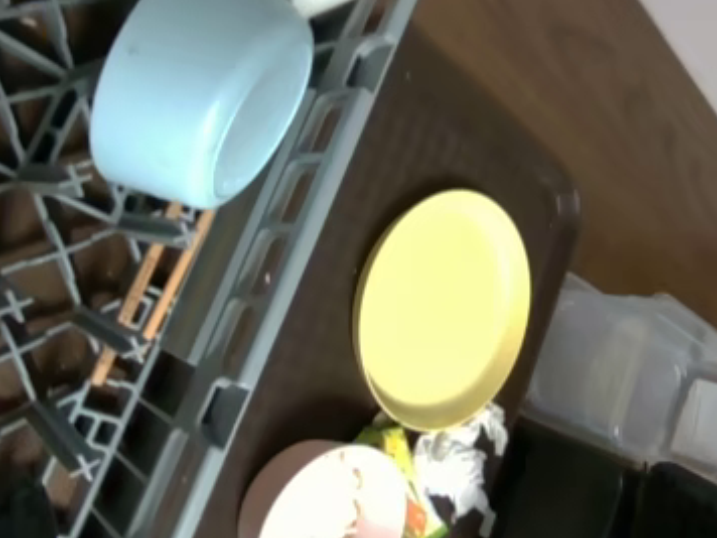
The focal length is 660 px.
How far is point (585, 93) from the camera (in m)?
0.604
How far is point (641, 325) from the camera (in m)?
0.526
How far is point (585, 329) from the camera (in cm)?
57.6
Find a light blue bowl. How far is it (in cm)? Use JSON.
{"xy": [204, 75], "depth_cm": 25.0}
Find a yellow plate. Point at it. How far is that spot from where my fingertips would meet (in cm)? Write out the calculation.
Where the fingertips would meet: pixel (331, 503), depth ~ 9.5 cm
Yellow plate: pixel (442, 299), depth ~ 51.1 cm
Forward = object depth - fingertip depth = 51.1 - 9.5 = 41.6 cm
Right of the fingertips ~ 8.2 cm
Down from the fingertips ~ -1.2 cm
Distance = sqrt(forward**2 + right**2 + down**2) = sqrt(41.6**2 + 8.2**2 + (-1.2)**2) = 42.4 cm
